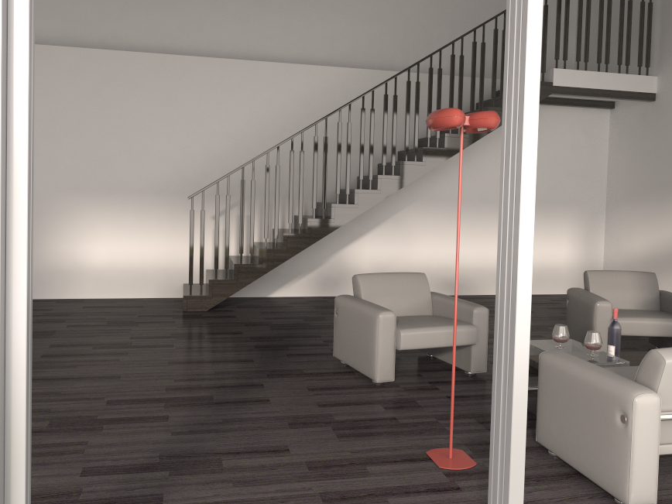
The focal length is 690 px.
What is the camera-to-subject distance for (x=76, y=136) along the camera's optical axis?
824cm

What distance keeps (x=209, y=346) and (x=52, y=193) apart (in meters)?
3.51

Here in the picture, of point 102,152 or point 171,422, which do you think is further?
point 102,152

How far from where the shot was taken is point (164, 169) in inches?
334

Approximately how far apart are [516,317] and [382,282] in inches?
130

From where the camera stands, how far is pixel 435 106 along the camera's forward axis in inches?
360

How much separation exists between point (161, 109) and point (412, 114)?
323cm

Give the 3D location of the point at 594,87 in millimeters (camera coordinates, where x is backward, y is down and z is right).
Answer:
(-8548, -2097, 3295)

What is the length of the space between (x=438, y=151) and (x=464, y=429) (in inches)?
186

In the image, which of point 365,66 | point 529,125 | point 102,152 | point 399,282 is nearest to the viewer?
point 529,125

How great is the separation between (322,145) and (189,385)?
15.5 ft

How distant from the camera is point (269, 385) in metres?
4.89

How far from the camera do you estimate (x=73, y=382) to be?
4849mm

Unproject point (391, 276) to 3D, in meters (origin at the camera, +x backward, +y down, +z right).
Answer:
(-5.63, 0.20, 0.46)

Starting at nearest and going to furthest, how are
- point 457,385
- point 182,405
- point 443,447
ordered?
point 443,447 < point 182,405 < point 457,385

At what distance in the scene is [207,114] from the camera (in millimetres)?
8536

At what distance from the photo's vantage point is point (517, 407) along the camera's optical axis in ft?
7.54

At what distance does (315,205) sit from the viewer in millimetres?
7927

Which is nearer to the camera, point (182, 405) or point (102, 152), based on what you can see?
point (182, 405)

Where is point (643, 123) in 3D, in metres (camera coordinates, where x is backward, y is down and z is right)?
(-9.00, -1.72, 4.12)

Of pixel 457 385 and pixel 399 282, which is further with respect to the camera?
pixel 399 282

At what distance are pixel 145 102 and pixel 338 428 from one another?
224 inches

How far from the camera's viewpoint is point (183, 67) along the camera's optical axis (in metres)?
8.42
